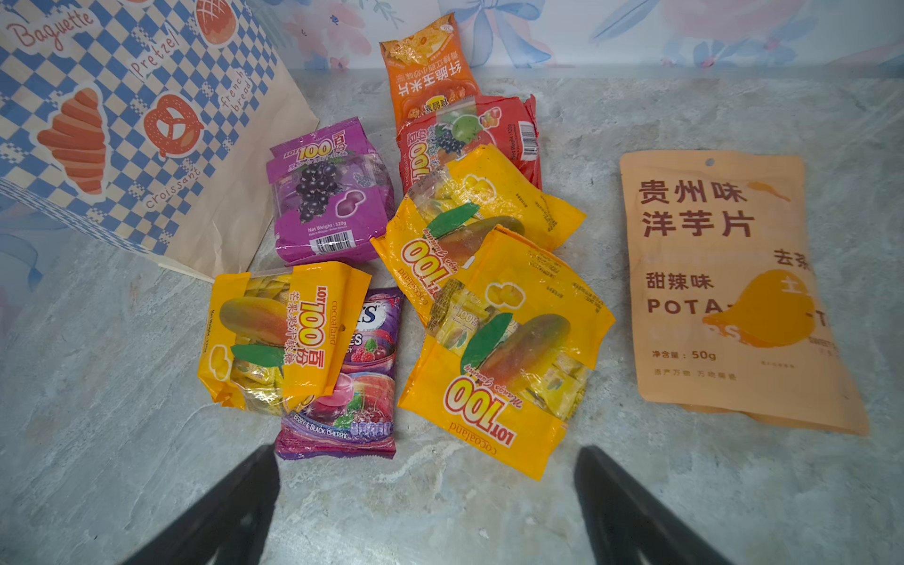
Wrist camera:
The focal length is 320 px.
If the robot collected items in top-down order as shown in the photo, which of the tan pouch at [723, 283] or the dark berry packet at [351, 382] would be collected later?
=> the dark berry packet
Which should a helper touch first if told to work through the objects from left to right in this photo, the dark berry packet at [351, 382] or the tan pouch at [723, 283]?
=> the dark berry packet
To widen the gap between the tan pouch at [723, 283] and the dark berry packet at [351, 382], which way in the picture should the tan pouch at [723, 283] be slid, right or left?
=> right
